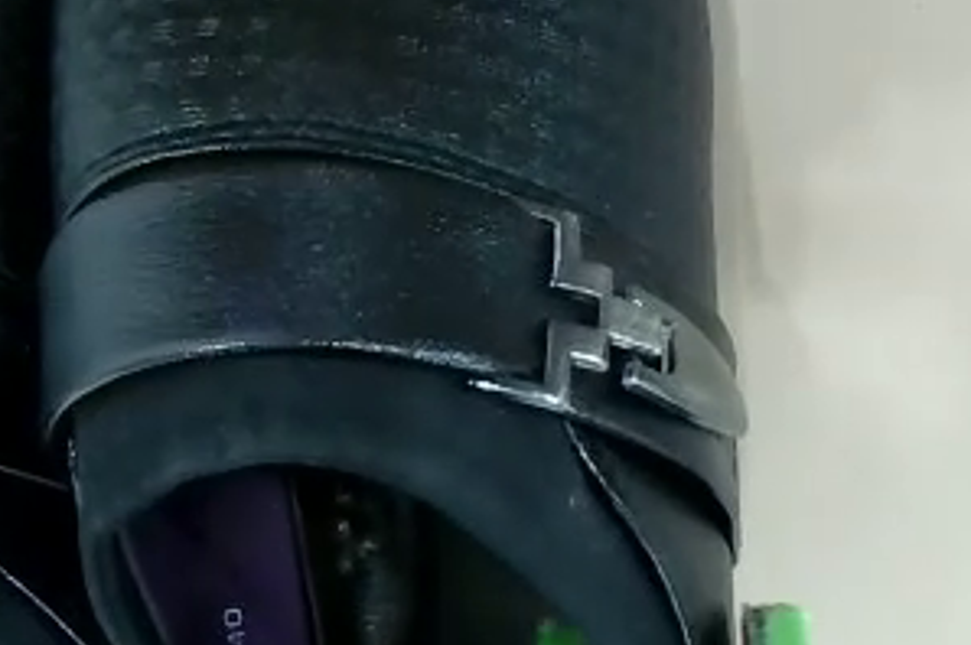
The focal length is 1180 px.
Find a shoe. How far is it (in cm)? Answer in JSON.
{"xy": [392, 366], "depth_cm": 11.8}
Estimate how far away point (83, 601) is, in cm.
14.3
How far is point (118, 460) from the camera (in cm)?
11.7
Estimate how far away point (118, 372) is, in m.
0.12
